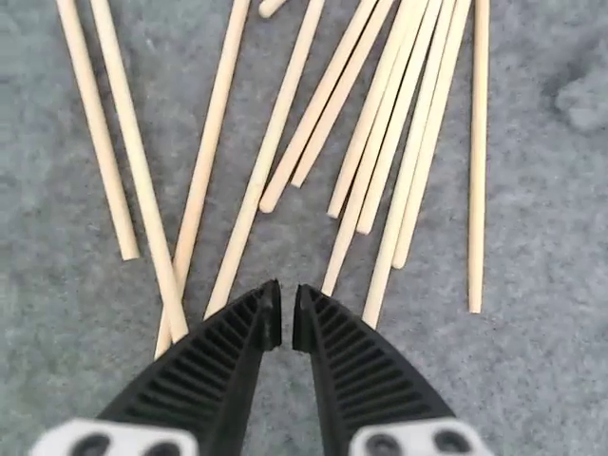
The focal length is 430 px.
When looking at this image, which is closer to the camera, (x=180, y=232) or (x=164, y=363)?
(x=164, y=363)

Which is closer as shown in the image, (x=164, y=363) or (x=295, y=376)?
(x=164, y=363)

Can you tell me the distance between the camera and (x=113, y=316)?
0.492ft

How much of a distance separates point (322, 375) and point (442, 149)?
0.118 m

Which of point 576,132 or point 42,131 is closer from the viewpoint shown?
point 42,131

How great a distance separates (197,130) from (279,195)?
1.56 inches

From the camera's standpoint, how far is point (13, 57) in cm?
15.4

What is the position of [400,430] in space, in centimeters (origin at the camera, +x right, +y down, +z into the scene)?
(1.5, 3.5, 7.5)

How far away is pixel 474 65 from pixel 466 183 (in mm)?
52

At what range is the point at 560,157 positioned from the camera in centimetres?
18.8

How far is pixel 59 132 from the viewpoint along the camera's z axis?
15.4 cm

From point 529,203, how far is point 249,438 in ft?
0.480

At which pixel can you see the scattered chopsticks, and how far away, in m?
(256, 185), 0.159 m

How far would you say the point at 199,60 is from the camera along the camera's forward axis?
165mm

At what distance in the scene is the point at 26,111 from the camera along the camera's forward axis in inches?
6.02

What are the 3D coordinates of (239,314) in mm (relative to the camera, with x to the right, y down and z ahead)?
(-20, 24, 118)

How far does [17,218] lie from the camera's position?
0.488 feet

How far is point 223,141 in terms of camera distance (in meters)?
0.163
